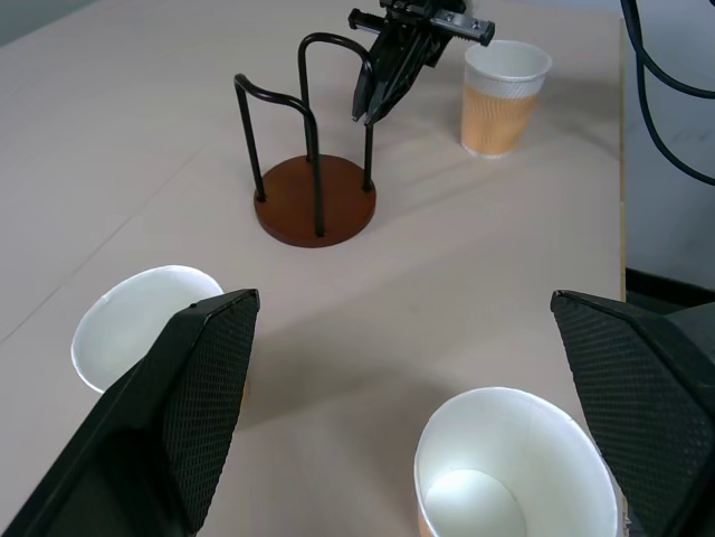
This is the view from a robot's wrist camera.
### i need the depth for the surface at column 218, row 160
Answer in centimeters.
43 centimeters

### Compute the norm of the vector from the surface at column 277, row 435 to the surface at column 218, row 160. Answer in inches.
11 inches

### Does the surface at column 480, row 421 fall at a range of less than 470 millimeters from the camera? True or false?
true

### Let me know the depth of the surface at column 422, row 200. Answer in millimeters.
379 millimeters

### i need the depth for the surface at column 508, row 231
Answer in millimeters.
356 millimeters

